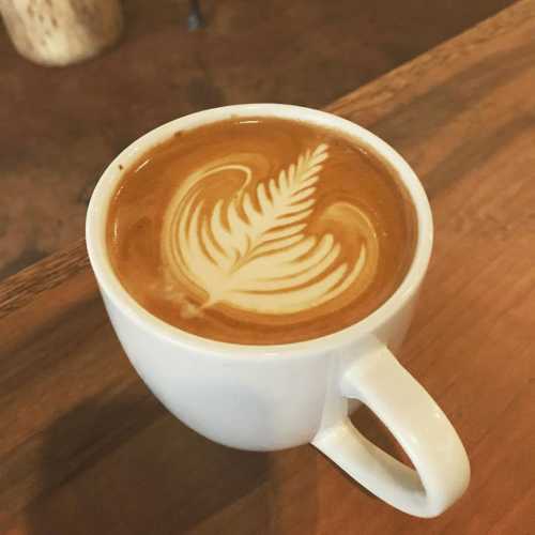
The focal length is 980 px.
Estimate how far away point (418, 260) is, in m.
0.267
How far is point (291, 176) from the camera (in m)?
0.306
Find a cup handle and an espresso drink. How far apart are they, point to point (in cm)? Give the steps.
Cup handle: pixel (407, 429), depth ≈ 23.7 cm
Espresso drink: pixel (261, 231), depth ≈ 28.8 cm
Offset in the image plane ≈ 6.1 cm
Depth offset = 28.8 - 23.7 = 5.1 cm
Straight-line distance = √(offset in the image plane² + depth offset²) = √(6.1² + 5.1²) = 8.0 cm
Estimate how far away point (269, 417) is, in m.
0.266
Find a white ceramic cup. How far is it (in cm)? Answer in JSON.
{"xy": [304, 367], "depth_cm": 24.9}
